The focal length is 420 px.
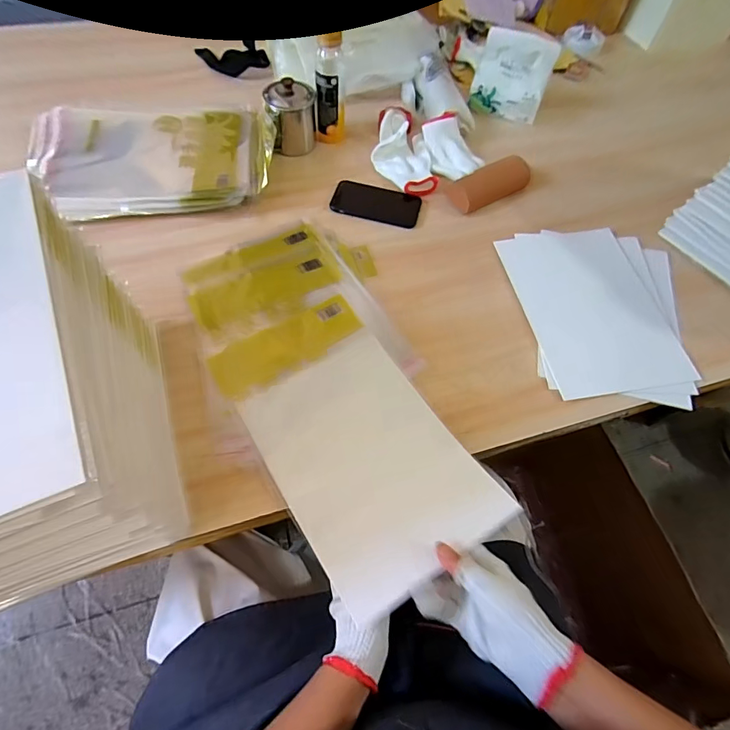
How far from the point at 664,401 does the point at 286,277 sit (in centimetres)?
56.4

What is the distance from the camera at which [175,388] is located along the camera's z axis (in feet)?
1.73

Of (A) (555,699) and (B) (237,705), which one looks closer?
(A) (555,699)

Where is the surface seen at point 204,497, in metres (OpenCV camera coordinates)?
(-0.179, 0.148, 0.465)

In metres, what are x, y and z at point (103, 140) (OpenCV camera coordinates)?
(-0.456, -0.391, 0.730)

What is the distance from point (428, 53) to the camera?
0.82 m

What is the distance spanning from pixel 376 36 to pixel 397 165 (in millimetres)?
292

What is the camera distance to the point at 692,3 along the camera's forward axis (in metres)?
0.99

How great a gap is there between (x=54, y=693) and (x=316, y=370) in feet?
3.59

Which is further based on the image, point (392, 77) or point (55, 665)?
point (55, 665)

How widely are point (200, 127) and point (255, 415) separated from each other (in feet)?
1.79

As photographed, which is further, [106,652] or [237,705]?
[106,652]

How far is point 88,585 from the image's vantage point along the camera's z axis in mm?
1089

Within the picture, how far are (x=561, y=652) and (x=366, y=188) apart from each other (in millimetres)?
690

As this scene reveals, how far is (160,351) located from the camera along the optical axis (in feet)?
1.80

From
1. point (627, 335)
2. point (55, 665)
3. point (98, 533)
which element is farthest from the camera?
point (55, 665)

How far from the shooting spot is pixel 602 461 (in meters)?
0.91

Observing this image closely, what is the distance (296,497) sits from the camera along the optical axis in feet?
1.56

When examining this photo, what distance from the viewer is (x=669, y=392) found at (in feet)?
1.92

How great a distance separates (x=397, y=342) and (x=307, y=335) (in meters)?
0.13

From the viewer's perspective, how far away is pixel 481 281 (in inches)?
25.60

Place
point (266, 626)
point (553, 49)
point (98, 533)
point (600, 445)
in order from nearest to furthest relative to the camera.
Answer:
point (98, 533) → point (266, 626) → point (553, 49) → point (600, 445)

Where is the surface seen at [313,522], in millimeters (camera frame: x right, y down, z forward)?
(-56, 172, 459)
